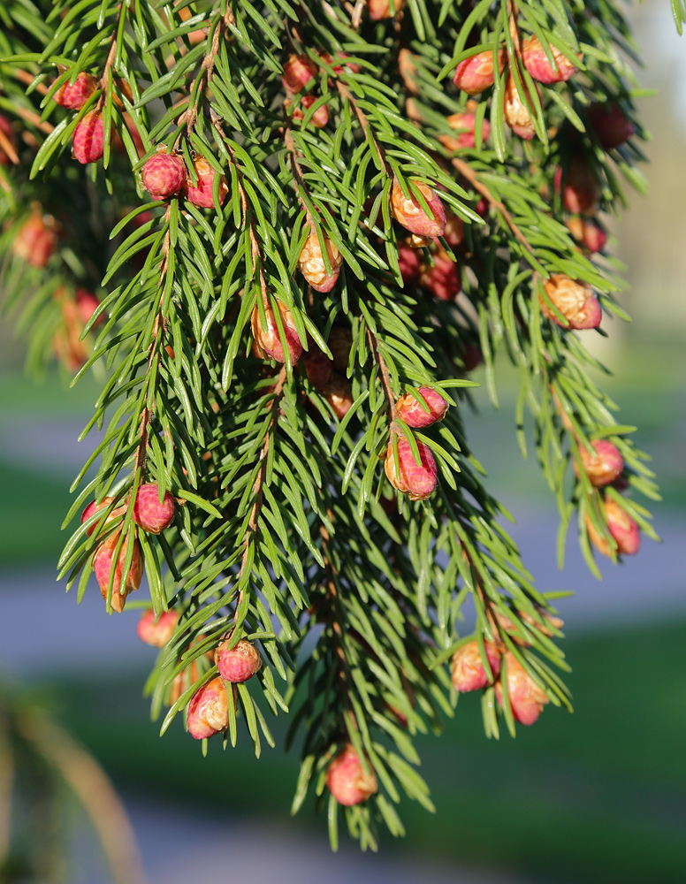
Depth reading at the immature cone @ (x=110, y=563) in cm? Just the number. 26.8
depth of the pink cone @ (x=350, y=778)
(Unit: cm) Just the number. 32.1
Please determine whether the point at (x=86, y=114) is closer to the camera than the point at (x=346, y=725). yes
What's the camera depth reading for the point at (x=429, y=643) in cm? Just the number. 34.5
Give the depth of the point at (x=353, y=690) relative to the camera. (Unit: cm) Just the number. 32.7
